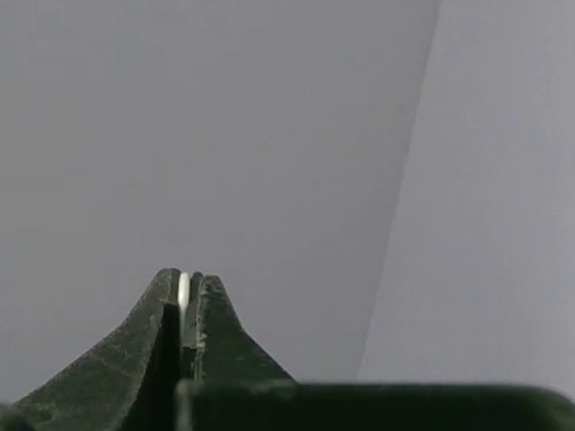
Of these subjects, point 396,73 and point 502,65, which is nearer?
point 502,65

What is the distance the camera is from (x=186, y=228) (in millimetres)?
659

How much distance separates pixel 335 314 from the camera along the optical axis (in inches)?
30.09

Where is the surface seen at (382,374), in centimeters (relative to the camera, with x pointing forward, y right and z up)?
(76.4, 10.0, -17.3)

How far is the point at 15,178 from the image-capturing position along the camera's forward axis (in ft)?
1.90

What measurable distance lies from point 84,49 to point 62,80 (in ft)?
0.10

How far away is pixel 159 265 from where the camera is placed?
66.3 cm

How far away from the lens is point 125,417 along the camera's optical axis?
0.07m

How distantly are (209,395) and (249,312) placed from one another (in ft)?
2.28

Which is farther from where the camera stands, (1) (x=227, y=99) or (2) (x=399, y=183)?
(2) (x=399, y=183)

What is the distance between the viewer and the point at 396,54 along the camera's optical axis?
0.67 meters

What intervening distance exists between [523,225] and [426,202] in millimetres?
128

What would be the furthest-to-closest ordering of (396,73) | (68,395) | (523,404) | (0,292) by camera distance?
1. (396,73)
2. (0,292)
3. (68,395)
4. (523,404)

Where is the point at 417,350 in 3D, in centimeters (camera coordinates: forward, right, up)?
(70.6, 12.7, -13.5)

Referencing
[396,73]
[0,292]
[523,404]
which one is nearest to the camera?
[523,404]

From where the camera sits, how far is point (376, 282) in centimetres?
77.0

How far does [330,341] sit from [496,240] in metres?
0.25

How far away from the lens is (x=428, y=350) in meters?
0.69

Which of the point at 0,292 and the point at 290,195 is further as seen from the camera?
the point at 290,195

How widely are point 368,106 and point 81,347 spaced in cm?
36.8

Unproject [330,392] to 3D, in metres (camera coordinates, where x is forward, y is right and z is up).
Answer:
(0.035, 0.002, -0.009)

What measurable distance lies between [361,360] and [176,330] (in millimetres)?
719

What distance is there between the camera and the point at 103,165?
23.81 inches
